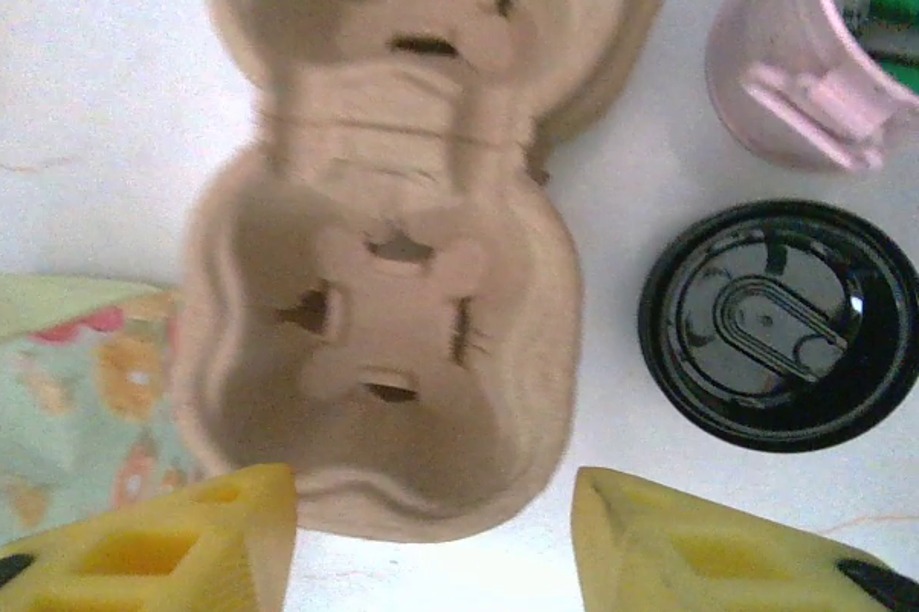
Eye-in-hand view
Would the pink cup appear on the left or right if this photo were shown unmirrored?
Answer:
Right.
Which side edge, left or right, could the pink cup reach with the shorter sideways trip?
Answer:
Right.
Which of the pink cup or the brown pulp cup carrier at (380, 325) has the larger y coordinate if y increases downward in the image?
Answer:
The brown pulp cup carrier.
